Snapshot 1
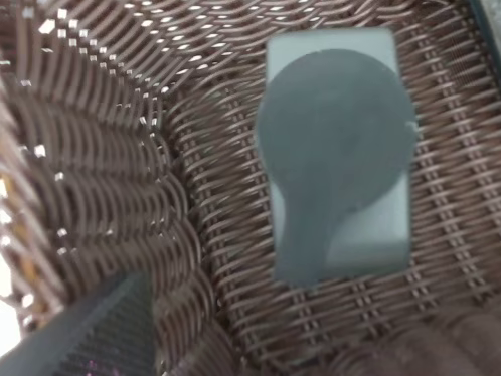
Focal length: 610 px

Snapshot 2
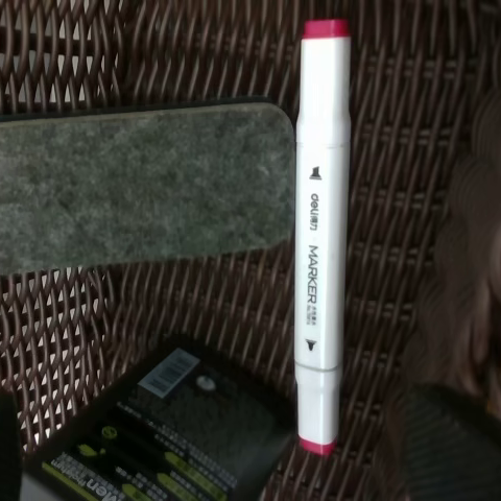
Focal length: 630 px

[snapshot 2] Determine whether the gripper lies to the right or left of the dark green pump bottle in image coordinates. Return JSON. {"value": "right"}
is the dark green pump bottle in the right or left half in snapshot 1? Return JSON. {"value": "right"}
